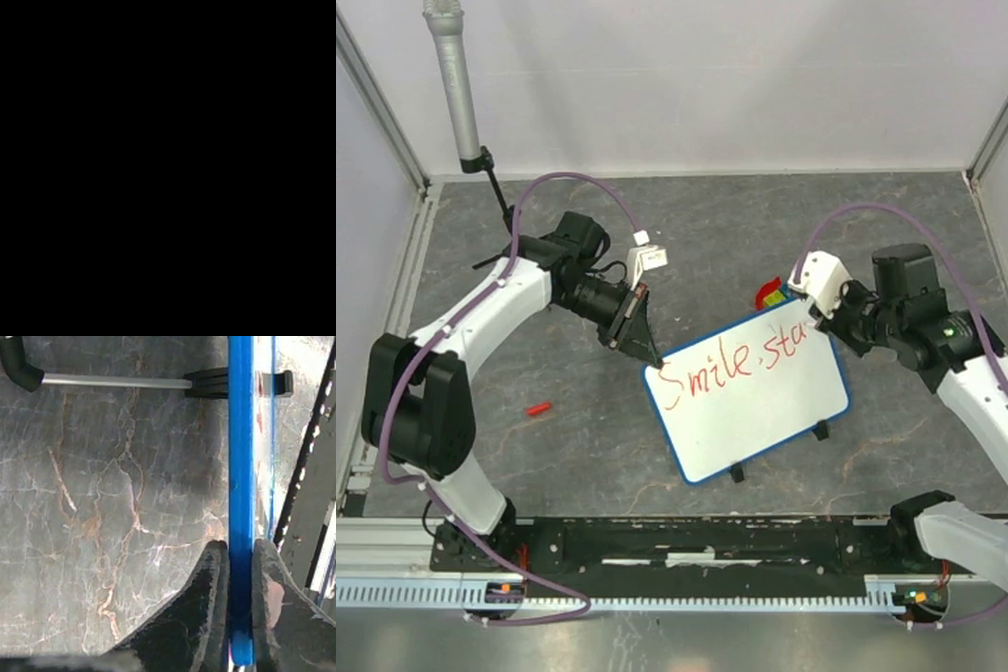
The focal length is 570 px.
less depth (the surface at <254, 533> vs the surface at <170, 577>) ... The surface at <254, 533>.
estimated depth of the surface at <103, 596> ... 303 millimetres.
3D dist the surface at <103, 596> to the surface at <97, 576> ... 12 millimetres.
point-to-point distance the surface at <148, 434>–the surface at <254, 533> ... 178 millimetres.
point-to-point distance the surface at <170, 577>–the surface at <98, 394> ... 111 millimetres.
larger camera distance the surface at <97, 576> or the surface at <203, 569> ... The surface at <97, 576>.
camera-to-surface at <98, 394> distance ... 287 millimetres.
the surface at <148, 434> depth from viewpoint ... 307 millimetres.
